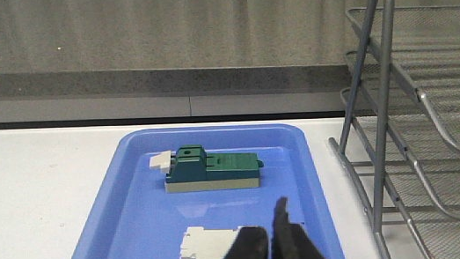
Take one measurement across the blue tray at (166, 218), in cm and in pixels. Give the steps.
Real size ≈ 26.6 cm
Opposite edges: (81, 235), (321, 189)
Size in the image = √((321 - 81)² + (235 - 189)²) = 244 px
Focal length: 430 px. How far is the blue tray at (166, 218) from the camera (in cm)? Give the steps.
Distance from the camera = focal length × real size / size in the image = 430 × 26.6 / 244 = 46.9 cm
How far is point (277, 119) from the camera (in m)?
0.734
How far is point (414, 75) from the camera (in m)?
0.485
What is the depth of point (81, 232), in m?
0.494
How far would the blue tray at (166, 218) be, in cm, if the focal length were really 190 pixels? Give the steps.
Distance from the camera = focal length × real size / size in the image = 190 × 26.6 / 244 = 20.7 cm
